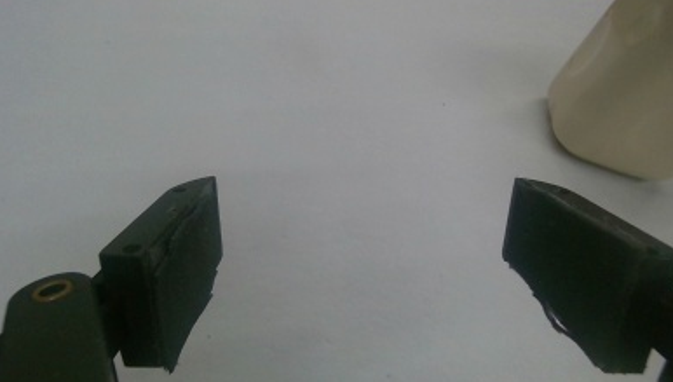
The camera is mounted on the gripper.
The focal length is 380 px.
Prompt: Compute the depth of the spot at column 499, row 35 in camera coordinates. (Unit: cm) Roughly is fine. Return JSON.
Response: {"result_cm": 35}

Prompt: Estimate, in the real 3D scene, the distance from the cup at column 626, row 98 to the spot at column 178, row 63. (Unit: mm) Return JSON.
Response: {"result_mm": 263}

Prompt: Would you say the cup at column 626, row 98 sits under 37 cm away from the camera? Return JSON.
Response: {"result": true}

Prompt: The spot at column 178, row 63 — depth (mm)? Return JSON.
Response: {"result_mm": 232}

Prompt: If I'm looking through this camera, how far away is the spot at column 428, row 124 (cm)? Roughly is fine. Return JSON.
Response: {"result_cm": 25}

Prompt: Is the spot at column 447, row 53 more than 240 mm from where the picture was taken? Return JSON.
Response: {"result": true}

